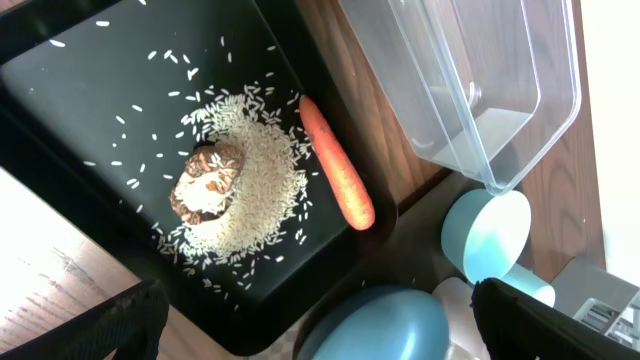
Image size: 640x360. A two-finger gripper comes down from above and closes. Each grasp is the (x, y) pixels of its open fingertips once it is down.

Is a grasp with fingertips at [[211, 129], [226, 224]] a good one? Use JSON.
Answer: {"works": true}

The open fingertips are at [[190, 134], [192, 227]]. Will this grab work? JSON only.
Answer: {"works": true}

